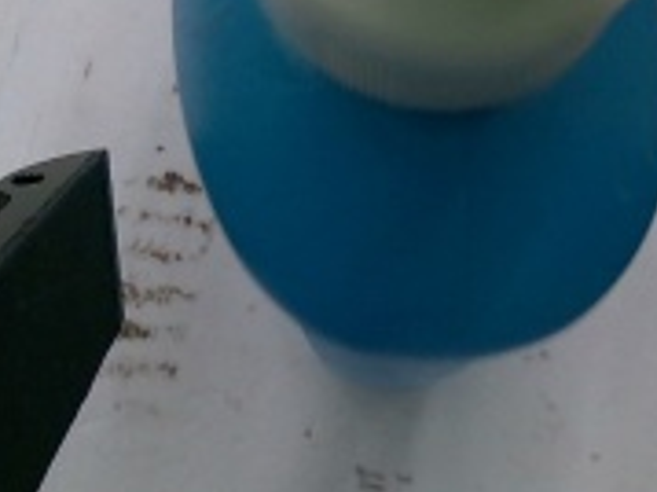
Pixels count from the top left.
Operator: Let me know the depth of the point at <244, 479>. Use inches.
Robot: 9.1in
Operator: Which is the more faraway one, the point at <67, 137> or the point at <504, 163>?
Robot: the point at <67, 137>
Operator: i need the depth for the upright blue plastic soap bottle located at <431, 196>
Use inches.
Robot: 3.0in
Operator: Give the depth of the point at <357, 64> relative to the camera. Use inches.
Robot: 2.3in
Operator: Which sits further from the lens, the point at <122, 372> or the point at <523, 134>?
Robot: the point at <122, 372>
